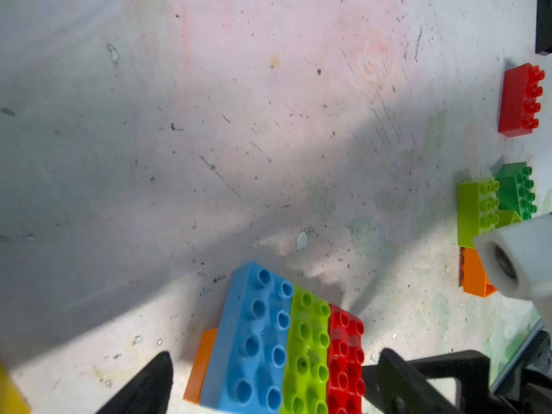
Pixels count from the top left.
[request] What is the depth value of the spot at pixel x=405, y=331, in centimetres? Roughly is fine. Spell it out.
[reply] Twenty-one centimetres
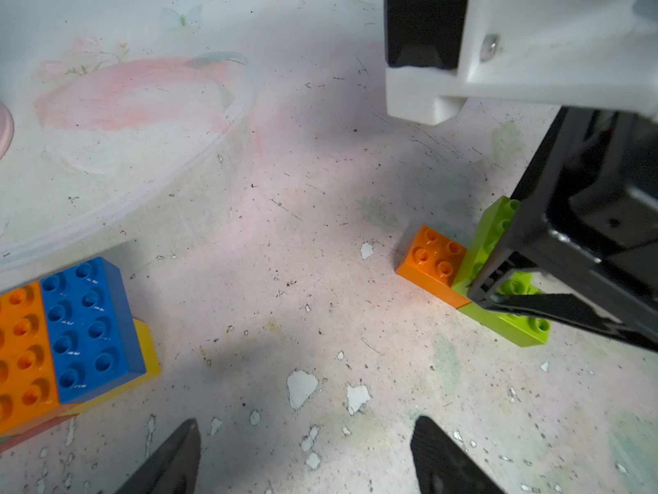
[request] What is the depth value of the spot at pixel x=561, y=407, in centimetres? Roughly is fine. Spell it out.
[reply] Eighteen centimetres
